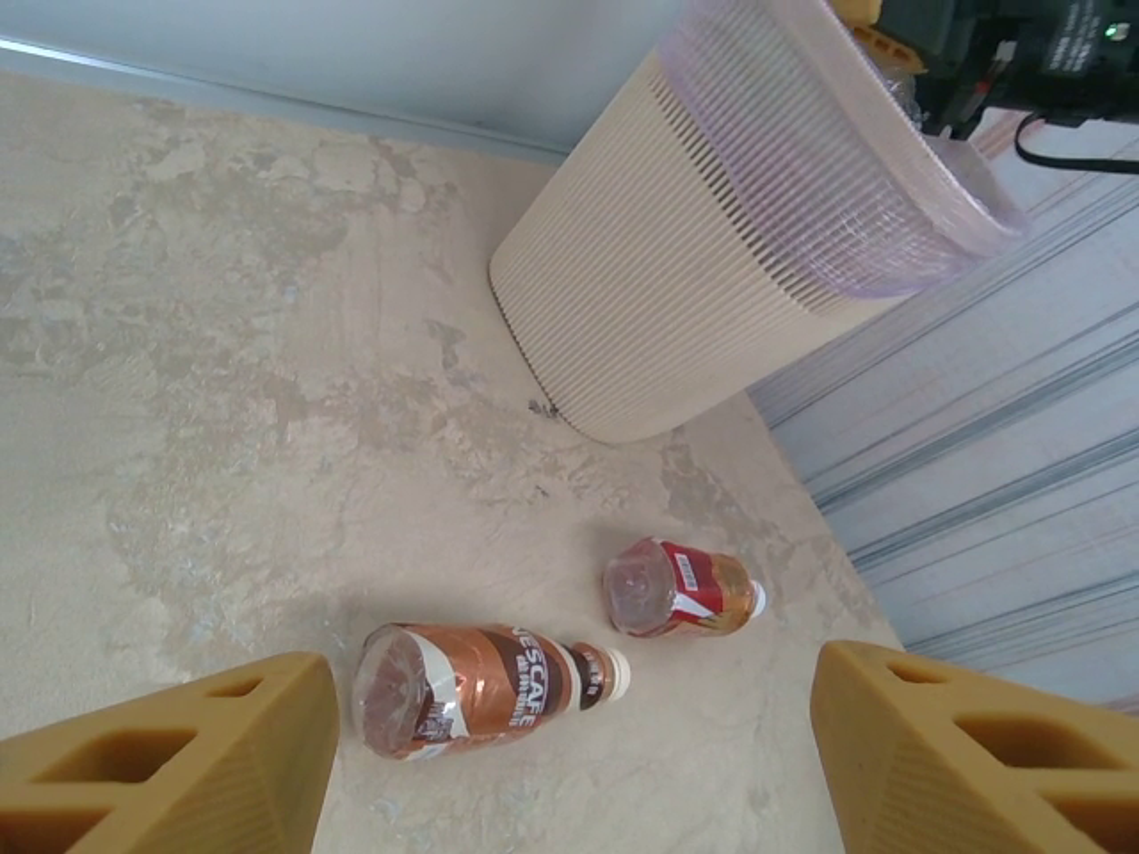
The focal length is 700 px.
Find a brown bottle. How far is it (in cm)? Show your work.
Location: (436, 689)
Opposite edges: (491, 627), (491, 742)
Size in pixels = 742 − 627 = 115 px
Physical size ≈ 5.1 cm
Distance from the camera = focal length × physical size / size in pixels = 700 × 5.1 / 115 = 31.0 cm
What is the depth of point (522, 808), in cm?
35.7
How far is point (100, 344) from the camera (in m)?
0.338
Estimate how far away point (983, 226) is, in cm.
35.5
